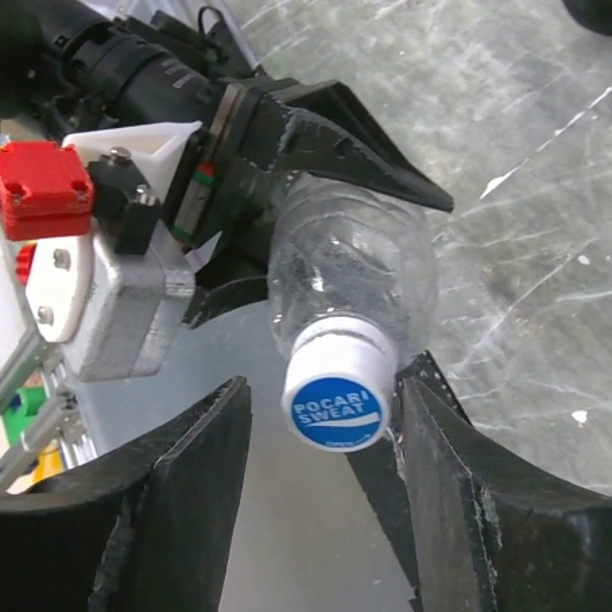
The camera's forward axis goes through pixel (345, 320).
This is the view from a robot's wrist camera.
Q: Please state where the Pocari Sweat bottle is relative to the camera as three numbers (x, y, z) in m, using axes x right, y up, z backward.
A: (0.003, 0.009, -0.175)
